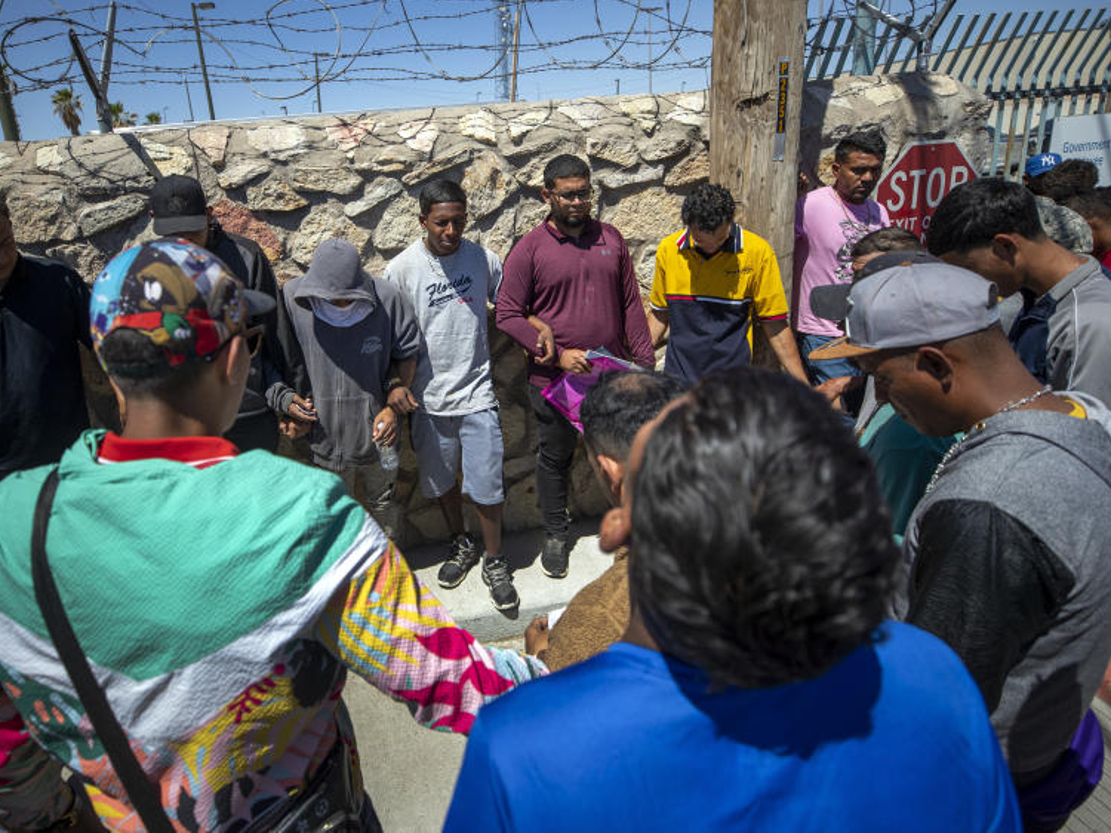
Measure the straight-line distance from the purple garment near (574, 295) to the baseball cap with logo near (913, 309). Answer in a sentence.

My estimate is 118.5 centimetres.

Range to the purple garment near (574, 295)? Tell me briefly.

222.9 centimetres, roughly.

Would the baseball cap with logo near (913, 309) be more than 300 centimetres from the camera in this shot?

No.

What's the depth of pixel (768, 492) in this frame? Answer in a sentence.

I'd say 69.7 centimetres.

